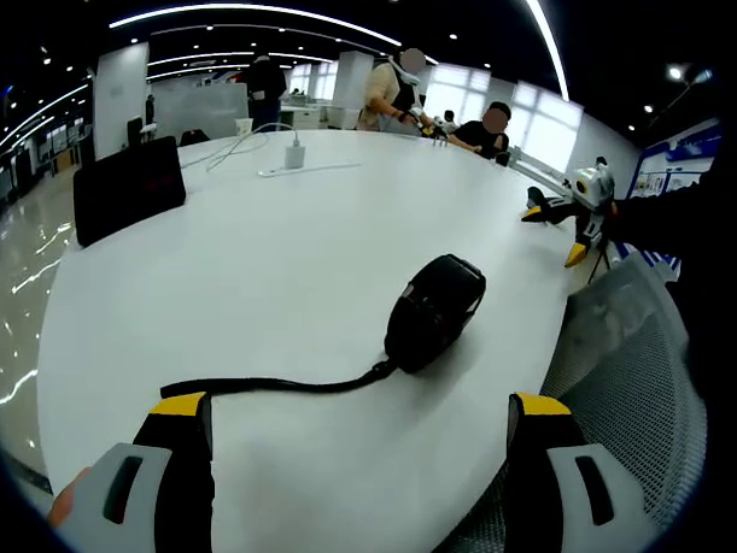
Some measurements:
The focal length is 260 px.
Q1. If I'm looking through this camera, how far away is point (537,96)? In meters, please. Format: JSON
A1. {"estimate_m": 3.078}

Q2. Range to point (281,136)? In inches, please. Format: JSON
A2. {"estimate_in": 35.6}

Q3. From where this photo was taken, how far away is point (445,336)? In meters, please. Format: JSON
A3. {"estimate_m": 0.171}

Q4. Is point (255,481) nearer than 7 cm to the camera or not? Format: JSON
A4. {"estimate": false}

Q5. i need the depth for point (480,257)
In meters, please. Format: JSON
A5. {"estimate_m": 0.380}

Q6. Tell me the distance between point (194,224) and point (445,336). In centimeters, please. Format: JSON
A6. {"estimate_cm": 36.7}

